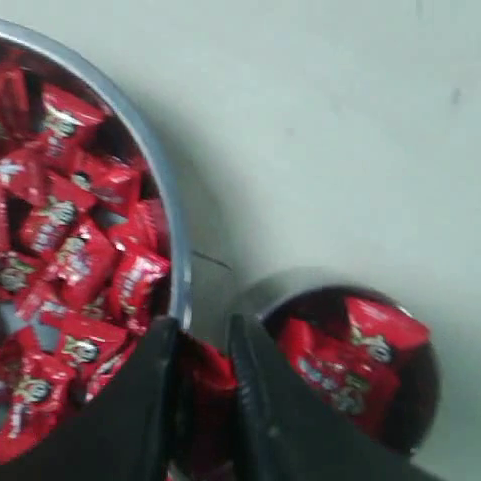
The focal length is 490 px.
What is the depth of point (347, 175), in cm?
24.1
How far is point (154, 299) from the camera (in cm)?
21.3
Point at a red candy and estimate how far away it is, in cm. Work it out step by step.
Location: (47, 224)
Edges: (35, 251), (73, 185)
Span in the image = sqrt((73 - 35)^2 + (251 - 185)^2) = 76 px
Physical span ≈ 3.4 cm
Depth = focal length * physical span / span in the image = 490 * 3.4 / 76 = 21.9 cm
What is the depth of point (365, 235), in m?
0.239
